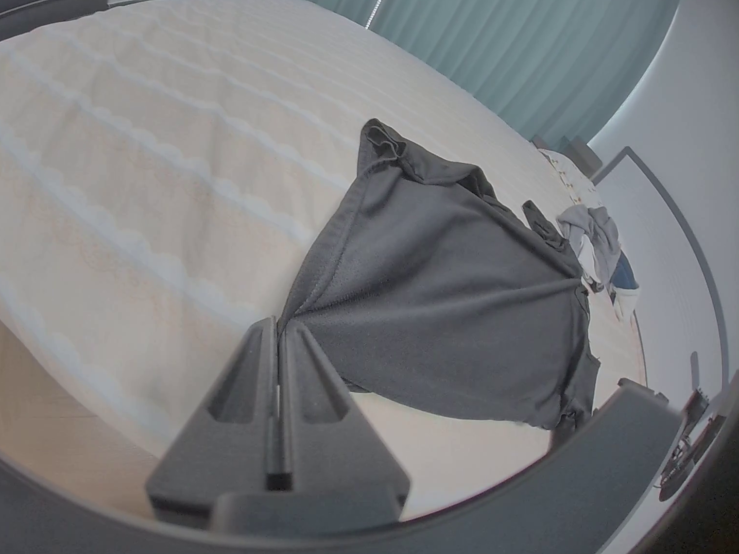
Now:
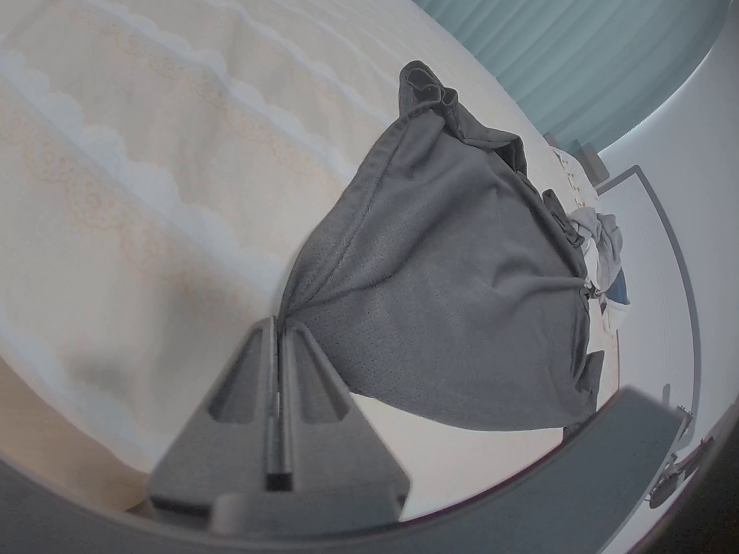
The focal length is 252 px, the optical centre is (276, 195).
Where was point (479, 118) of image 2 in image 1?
[442, 152]
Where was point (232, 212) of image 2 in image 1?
[223, 280]
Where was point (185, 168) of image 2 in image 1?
[189, 254]
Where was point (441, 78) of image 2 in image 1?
[401, 125]
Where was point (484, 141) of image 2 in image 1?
[444, 177]
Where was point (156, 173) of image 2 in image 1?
[171, 259]
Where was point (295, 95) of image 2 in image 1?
[264, 182]
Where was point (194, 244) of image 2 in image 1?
[200, 304]
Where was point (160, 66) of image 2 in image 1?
[162, 176]
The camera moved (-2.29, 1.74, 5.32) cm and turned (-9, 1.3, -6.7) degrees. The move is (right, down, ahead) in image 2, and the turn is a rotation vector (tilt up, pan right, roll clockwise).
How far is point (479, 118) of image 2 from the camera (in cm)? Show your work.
Same point in image 1: (442, 152)
Lens distortion: too large to triangulate
Estimated depth ≈ 31.0 cm
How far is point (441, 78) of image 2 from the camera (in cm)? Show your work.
Same point in image 1: (401, 125)
Lens distortion: too large to triangulate
Estimated depth ≈ 31.7 cm
